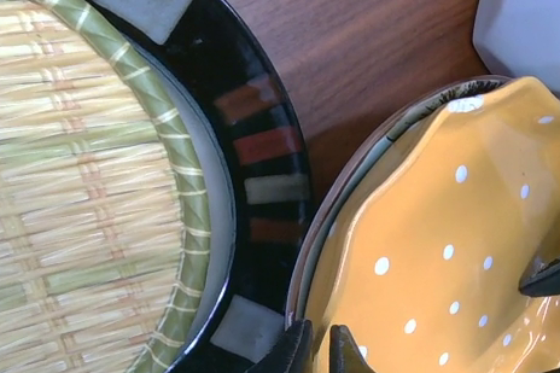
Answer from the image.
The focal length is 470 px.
Query: Say the woven plate at (82, 227) is blown leftward. Does it drift toward the edge or the middle of the image?
Result: The edge.
Query: Which side edge of the image, right or left, would the woven plate at (82, 227) reach if pushed sideways along the longest route out?
Result: Right.
